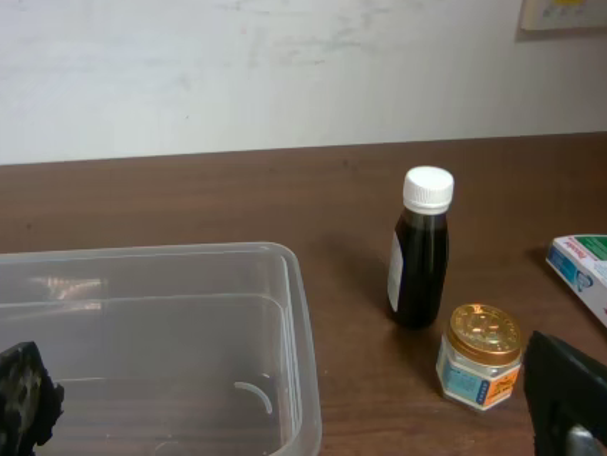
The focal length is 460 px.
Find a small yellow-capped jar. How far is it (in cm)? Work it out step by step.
Pixel: (479, 344)
Endpoints: (468, 403), (492, 306)
Size in pixels = √((492 - 468)² + (403 - 306)²) = 100 px
Actual size ≈ 5.9 cm
Distance = focal length × actual size / size in pixels = 460 × 5.9 / 100 = 27.1 cm
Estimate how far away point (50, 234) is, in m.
0.469
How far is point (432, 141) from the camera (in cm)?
62.1
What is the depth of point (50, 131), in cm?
62.0
